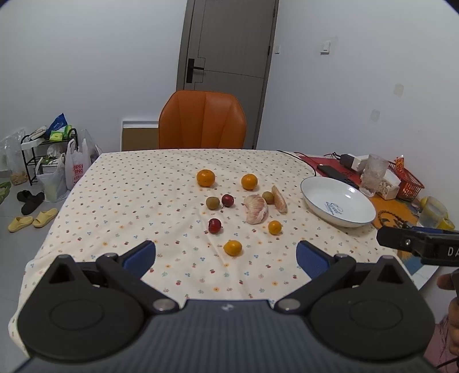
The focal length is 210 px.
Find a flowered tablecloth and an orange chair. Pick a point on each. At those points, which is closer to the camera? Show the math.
Flowered tablecloth: pixel (129, 206), depth ≈ 40.2 cm
Orange chair: pixel (202, 124), depth ≈ 118.1 cm
Depths: 40.2 < 118.1
Closer: flowered tablecloth
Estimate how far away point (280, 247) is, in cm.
36.0
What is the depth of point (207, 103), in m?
1.150
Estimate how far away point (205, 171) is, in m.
0.498
